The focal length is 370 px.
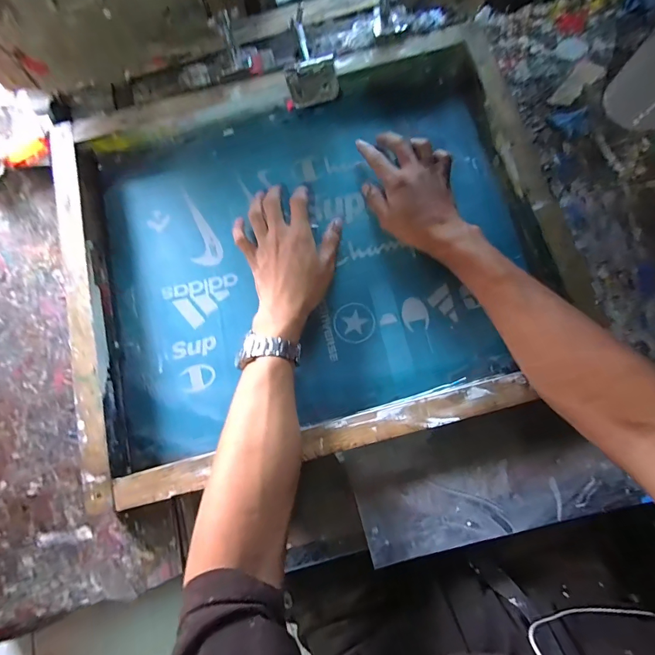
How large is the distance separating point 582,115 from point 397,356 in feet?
1.27

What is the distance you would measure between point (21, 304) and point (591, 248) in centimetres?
68.3

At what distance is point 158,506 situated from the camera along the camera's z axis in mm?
400

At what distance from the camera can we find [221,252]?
460mm

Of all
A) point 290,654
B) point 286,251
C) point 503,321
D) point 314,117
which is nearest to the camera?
point 290,654

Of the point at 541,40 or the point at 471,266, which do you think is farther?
the point at 541,40

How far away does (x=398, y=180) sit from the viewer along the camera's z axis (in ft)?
1.37

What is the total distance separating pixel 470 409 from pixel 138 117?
0.52m

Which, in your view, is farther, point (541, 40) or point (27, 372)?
point (541, 40)

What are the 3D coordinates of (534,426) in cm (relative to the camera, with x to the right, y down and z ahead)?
(22.2, 10.7, 40.3)

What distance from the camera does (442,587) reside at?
1.242 feet

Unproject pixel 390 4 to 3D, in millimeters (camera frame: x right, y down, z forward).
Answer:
(79, -403, 468)

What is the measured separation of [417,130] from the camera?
493 mm

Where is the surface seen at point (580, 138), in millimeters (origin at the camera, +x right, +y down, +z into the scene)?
(318, -237, 470)

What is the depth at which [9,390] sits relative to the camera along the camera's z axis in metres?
0.43

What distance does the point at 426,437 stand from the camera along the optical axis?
410 millimetres

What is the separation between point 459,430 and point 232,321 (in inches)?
11.16

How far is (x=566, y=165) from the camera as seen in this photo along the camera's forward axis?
18.40 inches

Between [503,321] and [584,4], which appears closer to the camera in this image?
[503,321]

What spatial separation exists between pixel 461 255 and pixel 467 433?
191 mm

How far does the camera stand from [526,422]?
402mm

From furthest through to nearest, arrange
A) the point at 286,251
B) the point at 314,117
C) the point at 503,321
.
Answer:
1. the point at 314,117
2. the point at 286,251
3. the point at 503,321
